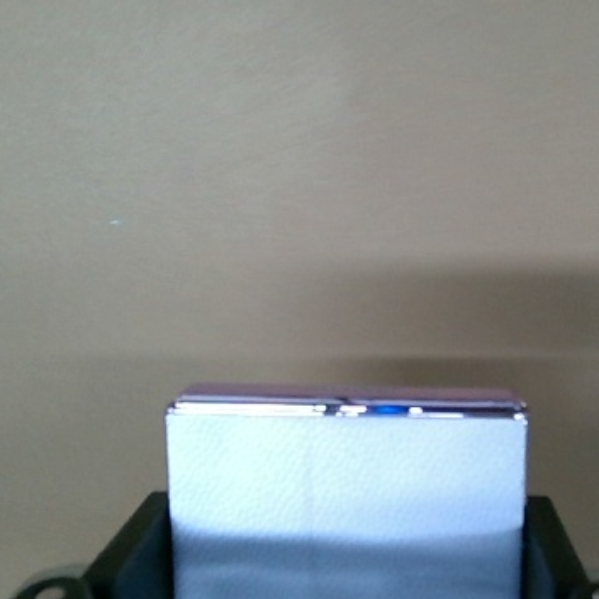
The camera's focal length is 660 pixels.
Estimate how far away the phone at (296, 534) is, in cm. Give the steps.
Real span ≈ 7.2 cm
Opposite edges: (172, 534), (520, 534)
Span in the image = 520 − 172 = 348 px
Distance from the camera = focal length × real span ÷ span in the image = 660 × 7.2 ÷ 348 = 13.7 cm
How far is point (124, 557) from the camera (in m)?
0.123
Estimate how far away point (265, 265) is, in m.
0.230
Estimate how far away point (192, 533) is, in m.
0.135
